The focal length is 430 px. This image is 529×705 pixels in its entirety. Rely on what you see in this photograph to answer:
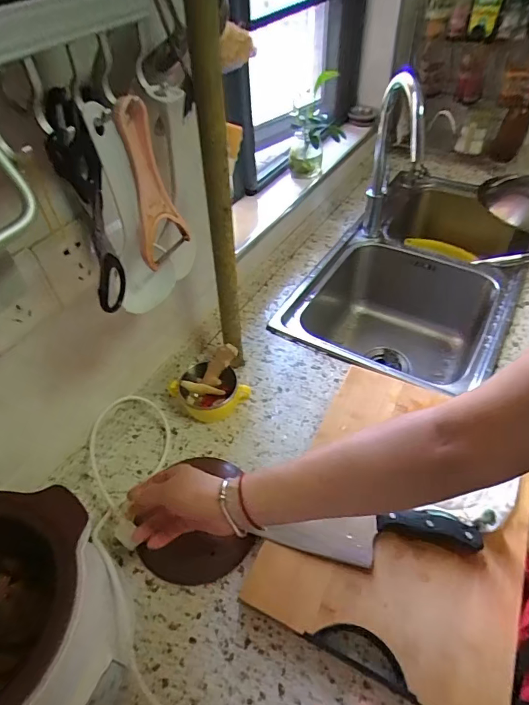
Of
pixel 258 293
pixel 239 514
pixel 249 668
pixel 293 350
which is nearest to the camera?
pixel 239 514

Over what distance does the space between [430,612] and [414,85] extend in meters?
0.808

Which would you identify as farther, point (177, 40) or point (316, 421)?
point (316, 421)

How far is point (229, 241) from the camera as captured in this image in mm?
586

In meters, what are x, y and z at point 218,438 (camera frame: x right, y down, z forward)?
(-0.072, 0.135, 0.669)

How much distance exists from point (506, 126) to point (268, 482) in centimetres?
123.9

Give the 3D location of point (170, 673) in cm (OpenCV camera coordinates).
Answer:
(-10.4, 35.6, 47.2)

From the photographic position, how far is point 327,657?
1.564ft

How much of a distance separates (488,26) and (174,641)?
56.77 inches

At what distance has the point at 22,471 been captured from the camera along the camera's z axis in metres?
0.545

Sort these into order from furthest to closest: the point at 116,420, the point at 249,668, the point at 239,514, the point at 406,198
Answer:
the point at 406,198, the point at 116,420, the point at 249,668, the point at 239,514

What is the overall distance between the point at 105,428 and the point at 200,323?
0.249 meters

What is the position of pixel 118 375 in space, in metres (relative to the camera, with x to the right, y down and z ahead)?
(-0.223, 0.036, 0.647)

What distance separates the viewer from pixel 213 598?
0.519 metres

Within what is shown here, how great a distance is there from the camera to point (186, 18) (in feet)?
1.371

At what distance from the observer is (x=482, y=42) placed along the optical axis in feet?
3.434

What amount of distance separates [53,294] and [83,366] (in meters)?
0.128

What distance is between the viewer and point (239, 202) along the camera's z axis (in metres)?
0.915

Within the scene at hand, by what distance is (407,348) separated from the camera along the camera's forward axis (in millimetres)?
1047

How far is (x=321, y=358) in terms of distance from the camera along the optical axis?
2.531 feet

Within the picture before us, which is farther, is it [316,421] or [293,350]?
[293,350]

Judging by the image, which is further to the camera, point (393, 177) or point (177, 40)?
point (393, 177)

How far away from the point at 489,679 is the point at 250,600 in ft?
0.844
